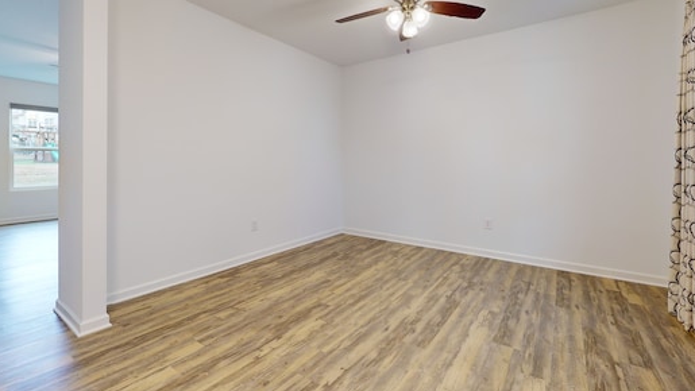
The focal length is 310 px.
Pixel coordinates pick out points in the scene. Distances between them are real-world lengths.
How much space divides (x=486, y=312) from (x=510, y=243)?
1.50 metres

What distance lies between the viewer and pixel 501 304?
2569 mm

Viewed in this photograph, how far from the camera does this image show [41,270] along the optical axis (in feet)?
11.2

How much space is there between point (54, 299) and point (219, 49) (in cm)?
270

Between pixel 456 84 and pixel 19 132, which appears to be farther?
pixel 19 132

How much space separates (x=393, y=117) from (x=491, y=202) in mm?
1810

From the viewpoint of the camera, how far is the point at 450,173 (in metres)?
4.04

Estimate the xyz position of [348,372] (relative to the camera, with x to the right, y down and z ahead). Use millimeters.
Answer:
(11, 991, 1760)

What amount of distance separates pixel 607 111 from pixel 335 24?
2982mm

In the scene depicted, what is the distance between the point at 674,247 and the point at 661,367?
1142mm

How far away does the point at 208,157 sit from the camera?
323 centimetres

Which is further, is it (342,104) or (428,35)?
(342,104)

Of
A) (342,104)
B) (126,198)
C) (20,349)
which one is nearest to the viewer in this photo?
(20,349)

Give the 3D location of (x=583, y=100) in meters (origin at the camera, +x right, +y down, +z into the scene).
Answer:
(2.46, -0.99, 3.11)

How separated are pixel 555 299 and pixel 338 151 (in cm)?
347

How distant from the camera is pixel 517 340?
2045 millimetres

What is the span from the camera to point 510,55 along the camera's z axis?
3482mm

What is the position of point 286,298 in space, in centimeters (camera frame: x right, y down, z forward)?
(-51, 88, 270)

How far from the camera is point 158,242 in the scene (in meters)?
2.90

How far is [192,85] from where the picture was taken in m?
3.04

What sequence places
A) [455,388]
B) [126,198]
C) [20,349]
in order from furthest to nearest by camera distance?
[126,198]
[20,349]
[455,388]

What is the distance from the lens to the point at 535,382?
64.8 inches

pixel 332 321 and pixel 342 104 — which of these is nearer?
pixel 332 321
